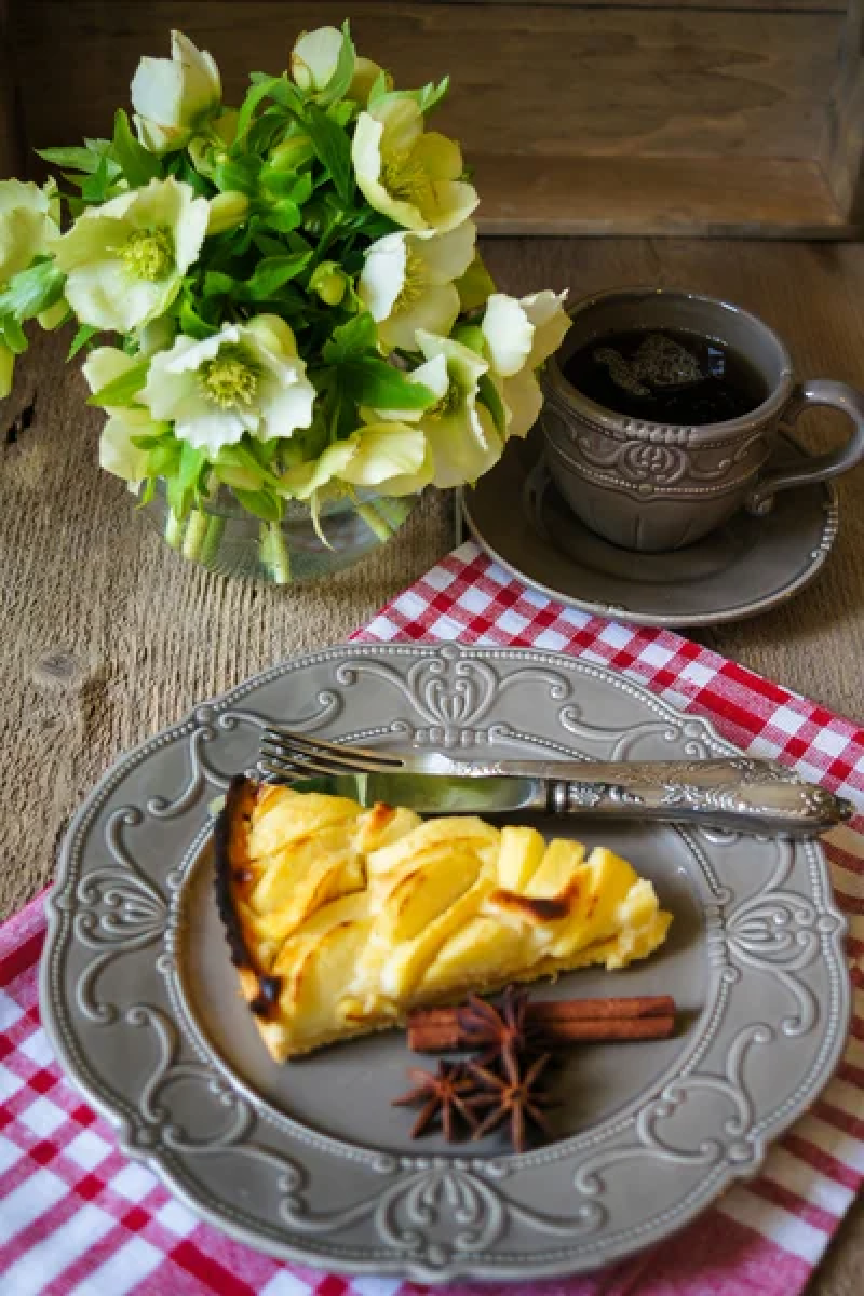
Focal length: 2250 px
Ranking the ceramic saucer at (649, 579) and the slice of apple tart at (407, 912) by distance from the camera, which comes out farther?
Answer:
The ceramic saucer.
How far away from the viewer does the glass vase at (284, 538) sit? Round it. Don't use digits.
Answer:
Seventy-eight centimetres.
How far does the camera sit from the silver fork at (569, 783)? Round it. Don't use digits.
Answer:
Sixty-eight centimetres.
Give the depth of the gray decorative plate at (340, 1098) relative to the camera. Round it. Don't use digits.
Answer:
Sixty-three centimetres.
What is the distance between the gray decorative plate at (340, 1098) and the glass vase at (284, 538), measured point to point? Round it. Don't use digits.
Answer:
Twenty-three centimetres.
